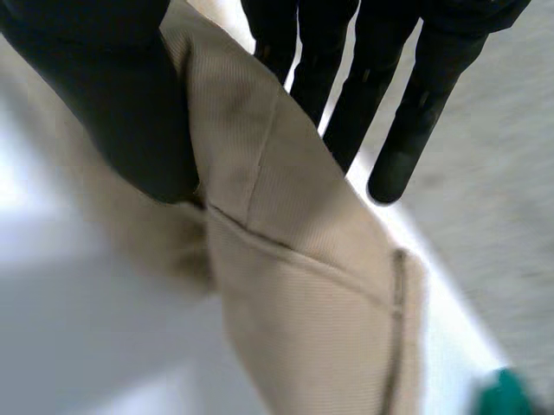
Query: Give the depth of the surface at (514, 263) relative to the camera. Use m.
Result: 0.527
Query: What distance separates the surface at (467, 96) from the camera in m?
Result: 0.554
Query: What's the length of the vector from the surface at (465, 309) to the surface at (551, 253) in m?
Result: 0.148
